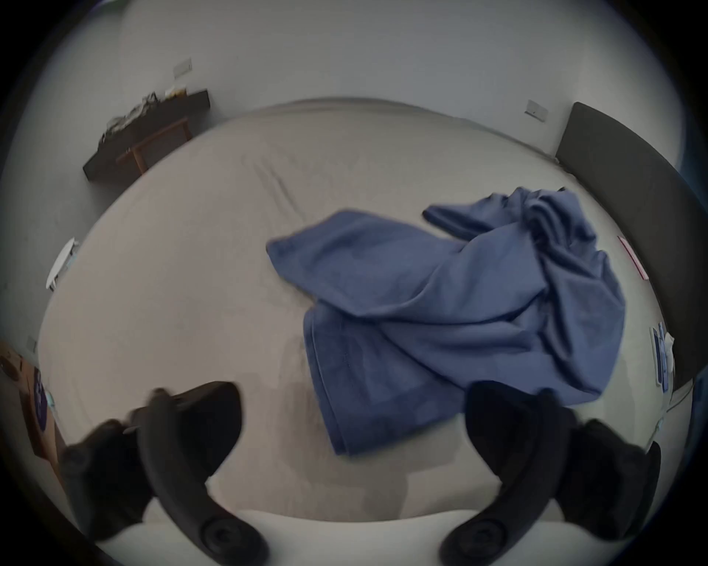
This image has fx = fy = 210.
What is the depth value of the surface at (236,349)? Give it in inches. I'd estimate 5.4 inches.
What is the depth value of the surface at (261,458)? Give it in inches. I'd estimate 3.7 inches.
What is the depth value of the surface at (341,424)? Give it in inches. I'd estimate 4.1 inches.
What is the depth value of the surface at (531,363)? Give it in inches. I'd estimate 4.3 inches.
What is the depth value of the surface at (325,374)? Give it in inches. I'd estimate 4.8 inches.
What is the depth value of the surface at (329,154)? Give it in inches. I'd estimate 13.4 inches.
